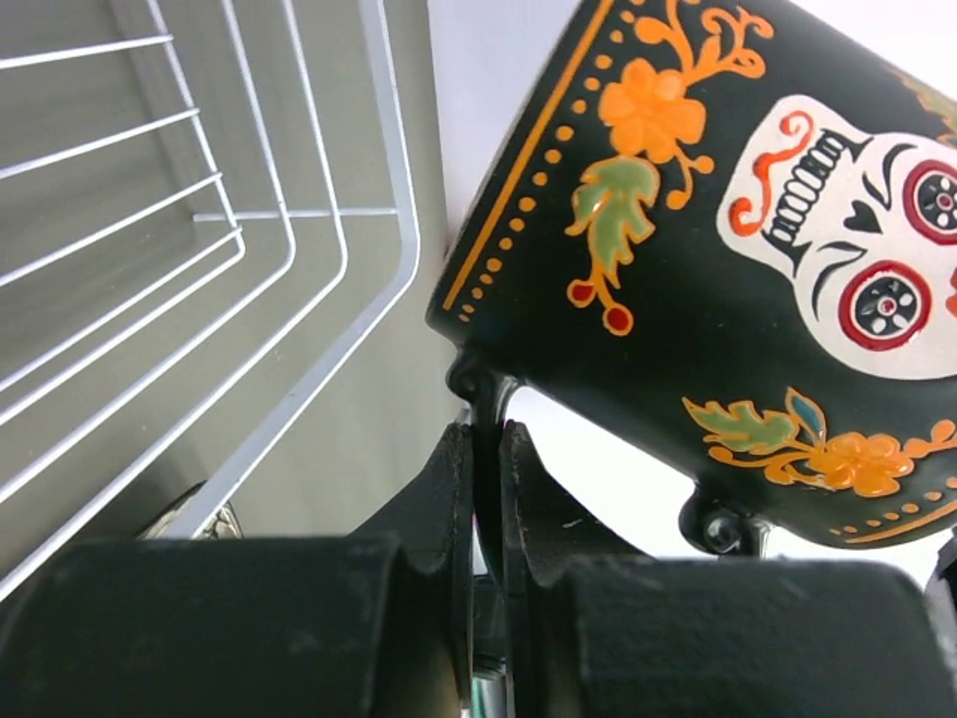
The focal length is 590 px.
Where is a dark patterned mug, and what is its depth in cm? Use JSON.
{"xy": [706, 250], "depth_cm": 10.0}
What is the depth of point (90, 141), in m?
0.244
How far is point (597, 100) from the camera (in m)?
0.096
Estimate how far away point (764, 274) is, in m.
0.099
